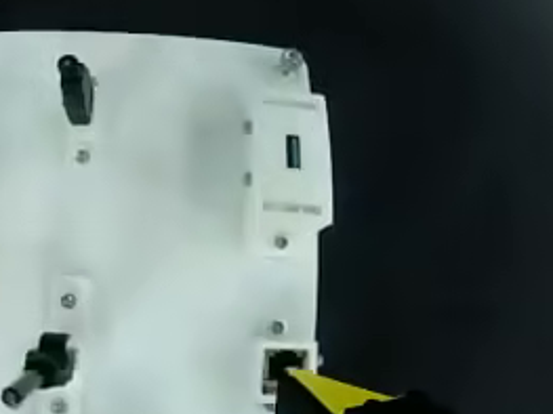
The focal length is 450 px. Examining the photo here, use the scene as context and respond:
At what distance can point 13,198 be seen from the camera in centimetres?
14.5

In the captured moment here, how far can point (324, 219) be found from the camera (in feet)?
0.51

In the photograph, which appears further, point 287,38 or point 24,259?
point 287,38

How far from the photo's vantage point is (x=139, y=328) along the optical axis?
0.485ft

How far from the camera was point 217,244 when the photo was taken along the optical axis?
0.16 meters

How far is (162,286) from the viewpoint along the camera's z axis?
15.3cm

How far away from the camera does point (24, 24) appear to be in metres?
0.17

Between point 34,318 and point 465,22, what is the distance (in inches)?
10.95

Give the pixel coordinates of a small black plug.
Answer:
(43, 364)

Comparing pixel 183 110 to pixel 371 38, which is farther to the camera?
pixel 371 38

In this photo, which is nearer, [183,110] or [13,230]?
[13,230]

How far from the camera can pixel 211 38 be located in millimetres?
190

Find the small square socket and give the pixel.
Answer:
[284, 360]

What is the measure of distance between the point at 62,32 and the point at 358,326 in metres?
0.18

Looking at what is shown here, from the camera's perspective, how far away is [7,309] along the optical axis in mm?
135

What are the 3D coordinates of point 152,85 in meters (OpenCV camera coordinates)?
(-0.048, -0.050, 0.171)

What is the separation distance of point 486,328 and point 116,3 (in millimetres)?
232

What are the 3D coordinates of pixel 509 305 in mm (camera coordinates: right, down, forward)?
(124, 47, 203)

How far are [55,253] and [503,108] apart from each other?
0.798ft
